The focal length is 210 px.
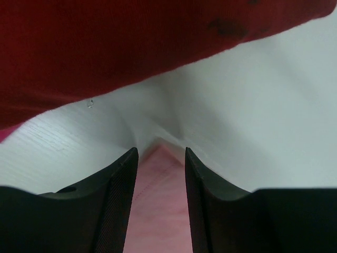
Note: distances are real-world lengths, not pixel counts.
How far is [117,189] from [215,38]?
0.074 m

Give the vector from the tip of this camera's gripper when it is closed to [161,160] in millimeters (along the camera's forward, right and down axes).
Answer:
(13, 0, 9)

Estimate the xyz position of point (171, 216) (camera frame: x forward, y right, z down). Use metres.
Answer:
(0.185, 0.003, 0.079)

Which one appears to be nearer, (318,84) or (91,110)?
(91,110)

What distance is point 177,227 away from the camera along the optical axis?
7.53 inches

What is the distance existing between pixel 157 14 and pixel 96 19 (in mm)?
21

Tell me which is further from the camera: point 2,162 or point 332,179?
point 332,179

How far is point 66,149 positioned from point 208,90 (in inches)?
4.29

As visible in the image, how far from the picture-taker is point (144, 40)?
76 mm

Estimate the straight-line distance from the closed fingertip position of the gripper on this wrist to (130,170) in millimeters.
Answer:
35

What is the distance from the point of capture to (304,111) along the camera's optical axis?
173 millimetres

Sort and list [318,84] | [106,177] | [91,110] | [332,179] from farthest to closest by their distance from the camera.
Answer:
[332,179]
[318,84]
[91,110]
[106,177]

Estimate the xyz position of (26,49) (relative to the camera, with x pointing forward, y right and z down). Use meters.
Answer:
(0.071, -0.050, -0.027)

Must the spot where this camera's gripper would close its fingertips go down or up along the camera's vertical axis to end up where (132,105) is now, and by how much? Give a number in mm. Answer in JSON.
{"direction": "up", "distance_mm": 32}

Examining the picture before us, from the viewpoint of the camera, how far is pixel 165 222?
0.186m

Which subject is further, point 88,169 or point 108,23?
point 88,169

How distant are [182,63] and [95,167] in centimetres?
10.6

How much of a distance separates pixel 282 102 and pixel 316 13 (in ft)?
0.305

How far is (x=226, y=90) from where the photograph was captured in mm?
152

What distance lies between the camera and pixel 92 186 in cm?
8.0

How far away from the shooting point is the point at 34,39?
0.230 ft

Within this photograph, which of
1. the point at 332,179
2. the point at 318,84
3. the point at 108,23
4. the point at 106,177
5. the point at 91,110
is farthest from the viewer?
the point at 332,179

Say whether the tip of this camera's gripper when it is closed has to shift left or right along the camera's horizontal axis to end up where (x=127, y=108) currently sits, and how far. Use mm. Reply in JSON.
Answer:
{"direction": "left", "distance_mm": 22}

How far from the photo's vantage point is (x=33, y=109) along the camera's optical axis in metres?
0.089

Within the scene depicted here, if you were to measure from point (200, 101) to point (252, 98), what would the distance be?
0.042 m

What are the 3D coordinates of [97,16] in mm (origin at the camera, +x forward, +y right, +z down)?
(69, -24, -38)

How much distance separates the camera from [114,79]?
85 mm
